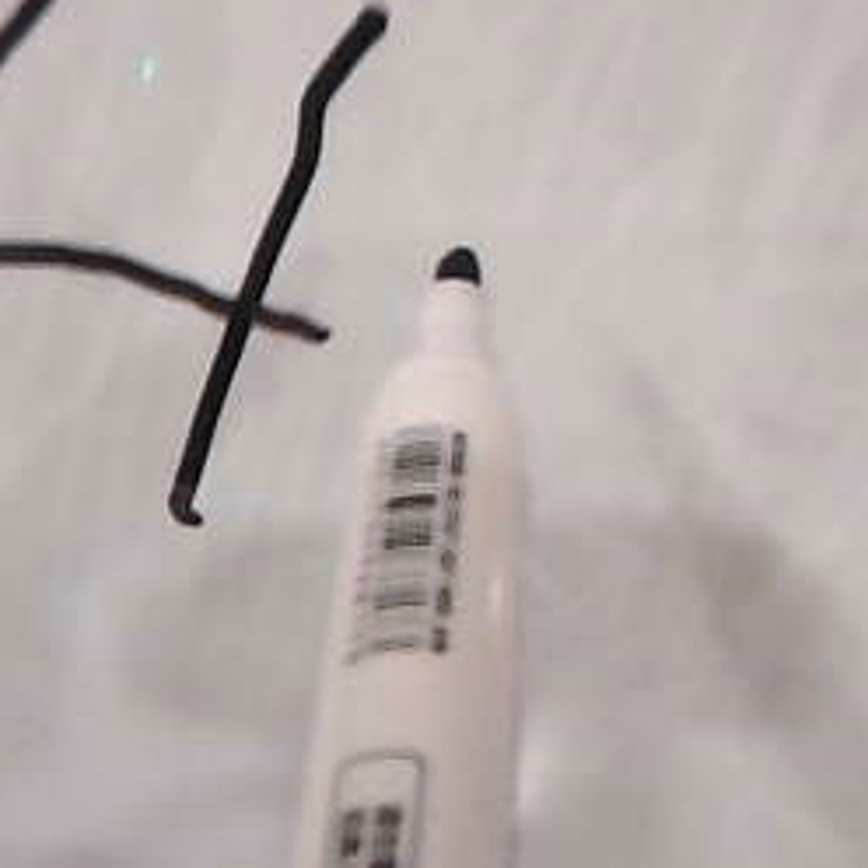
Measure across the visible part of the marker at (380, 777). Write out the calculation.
Physical span ≈ 1.4 cm
Endpoints: (309, 773), (512, 785)
Apparent span = sqrt((512 - 309)^2 + (785 - 773)^2) = 203 px
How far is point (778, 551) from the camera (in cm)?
19.2
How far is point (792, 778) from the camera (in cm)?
20.3
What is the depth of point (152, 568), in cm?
20.9
